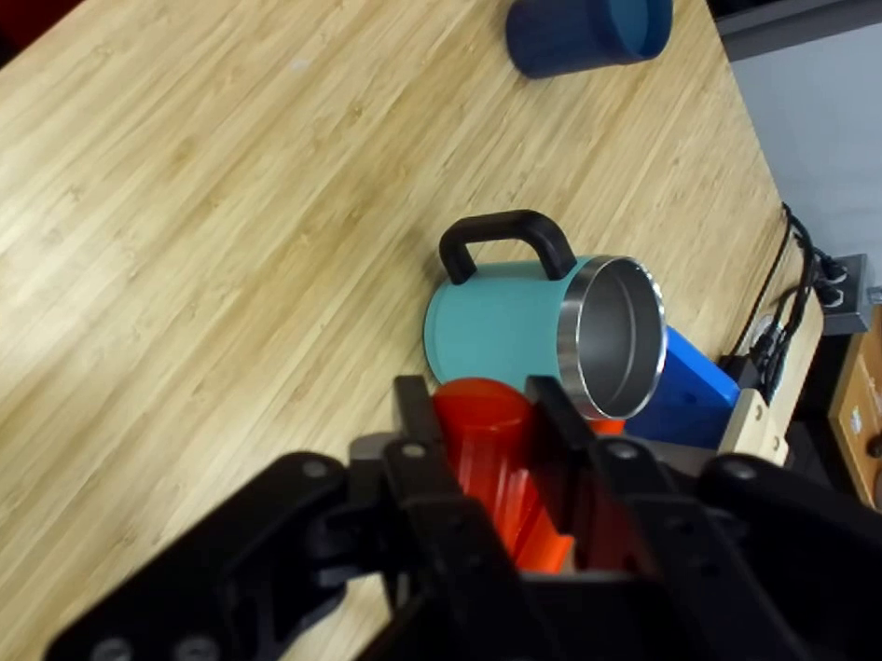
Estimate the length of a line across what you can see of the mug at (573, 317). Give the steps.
True size ≈ 13.7 cm
Edges: (441, 285), (665, 340)
Apparent size = √((665 − 441)² + (340 − 285)²) = 231 px
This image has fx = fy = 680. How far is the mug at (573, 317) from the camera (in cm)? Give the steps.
Depth = focal length × true size ÷ apparent size = 680 × 13.7 ÷ 231 = 40.3 cm
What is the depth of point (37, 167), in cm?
29.9
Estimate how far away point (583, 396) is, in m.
0.36
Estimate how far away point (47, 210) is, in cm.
30.2
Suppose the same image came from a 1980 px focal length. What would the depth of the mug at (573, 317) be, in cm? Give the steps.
Depth = focal length × true size ÷ apparent size = 1980 × 13.7 ÷ 231 = 117.4 cm
